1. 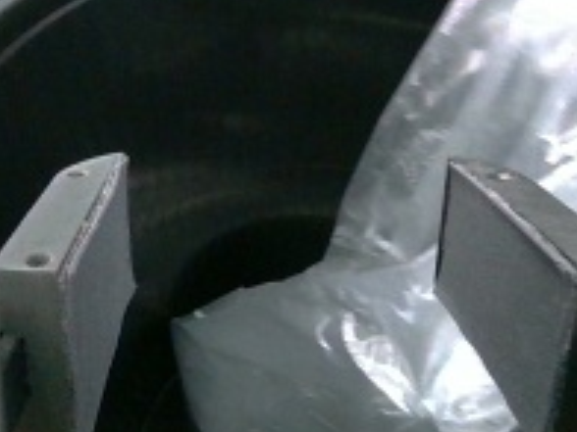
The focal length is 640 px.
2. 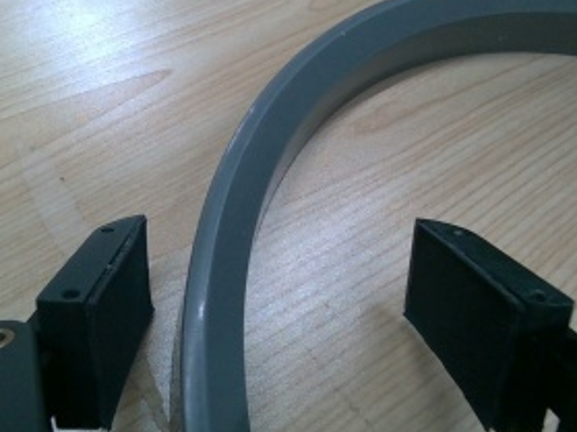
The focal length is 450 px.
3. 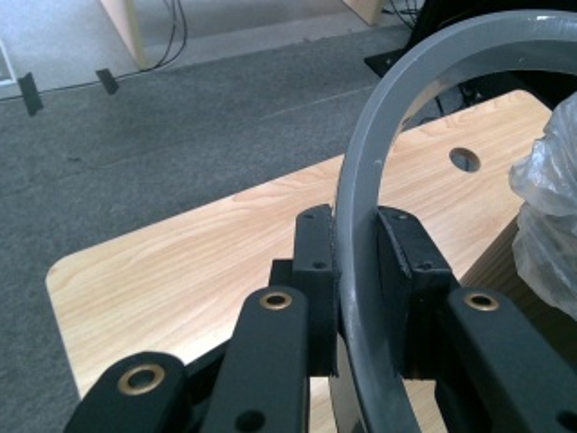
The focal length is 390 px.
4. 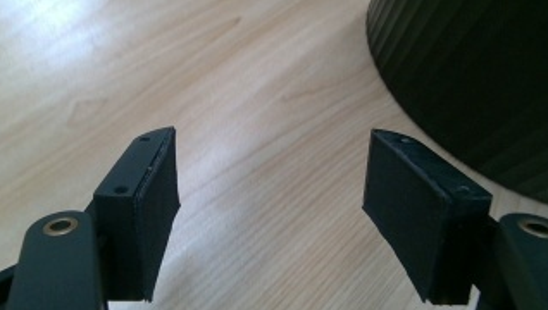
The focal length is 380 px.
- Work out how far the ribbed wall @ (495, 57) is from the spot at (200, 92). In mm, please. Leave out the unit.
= 129
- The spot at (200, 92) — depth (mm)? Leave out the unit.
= 185
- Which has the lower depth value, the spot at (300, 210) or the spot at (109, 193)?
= spot at (109, 193)
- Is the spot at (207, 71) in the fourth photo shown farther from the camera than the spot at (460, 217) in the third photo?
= No
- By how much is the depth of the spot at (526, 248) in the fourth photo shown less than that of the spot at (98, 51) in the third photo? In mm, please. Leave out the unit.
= 1559
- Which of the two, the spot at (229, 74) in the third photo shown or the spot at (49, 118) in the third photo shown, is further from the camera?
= spot at (229, 74) in the third photo shown
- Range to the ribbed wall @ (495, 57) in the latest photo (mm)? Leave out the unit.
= 156
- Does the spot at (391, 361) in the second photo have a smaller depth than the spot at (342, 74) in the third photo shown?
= Yes
